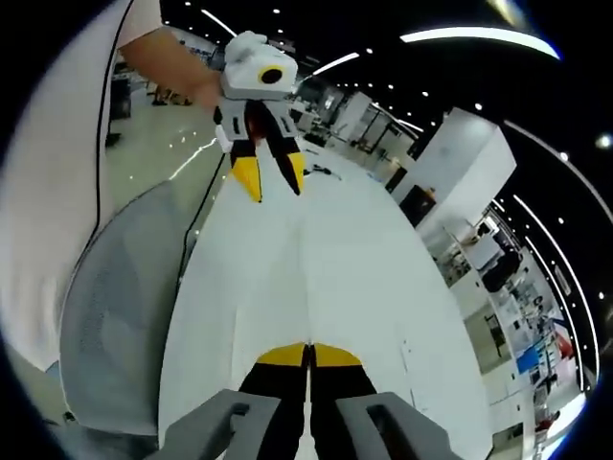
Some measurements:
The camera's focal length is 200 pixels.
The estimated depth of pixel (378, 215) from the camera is one hundred nine centimetres.
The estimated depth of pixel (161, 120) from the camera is two hundred eighty-nine centimetres.
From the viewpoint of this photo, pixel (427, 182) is two hundred fifty centimetres away.
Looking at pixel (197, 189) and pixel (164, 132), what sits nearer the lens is pixel (197, 189).
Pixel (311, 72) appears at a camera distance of four hundred forty centimetres.
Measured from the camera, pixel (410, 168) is two hundred ninety-three centimetres away.
